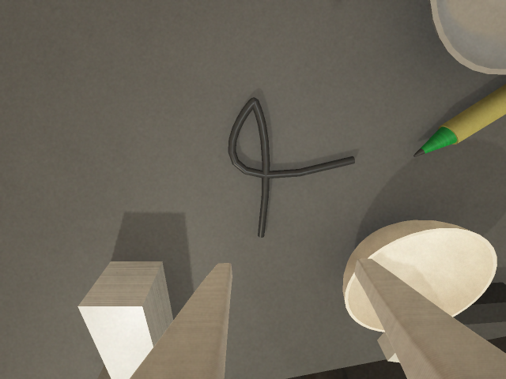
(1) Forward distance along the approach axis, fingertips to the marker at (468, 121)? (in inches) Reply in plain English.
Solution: About 3.4 in.
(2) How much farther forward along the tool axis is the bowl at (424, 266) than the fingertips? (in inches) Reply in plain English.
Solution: Around 3.8 in forward.
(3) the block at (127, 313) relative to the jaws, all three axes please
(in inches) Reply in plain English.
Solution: Approximately 5.0 in to the left, 3.9 in down and 1.9 in forward.
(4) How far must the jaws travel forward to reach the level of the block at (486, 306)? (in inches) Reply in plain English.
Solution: 3.3 in.
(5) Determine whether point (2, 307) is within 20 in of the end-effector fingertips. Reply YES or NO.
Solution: YES
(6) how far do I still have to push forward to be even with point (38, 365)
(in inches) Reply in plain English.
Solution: Roughly 4.0 in ahead of the tips.
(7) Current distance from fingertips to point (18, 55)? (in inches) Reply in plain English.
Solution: Something like 8.9 in.
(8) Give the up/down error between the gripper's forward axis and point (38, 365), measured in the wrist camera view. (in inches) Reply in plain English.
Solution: 10.9 in down in the wrist view.
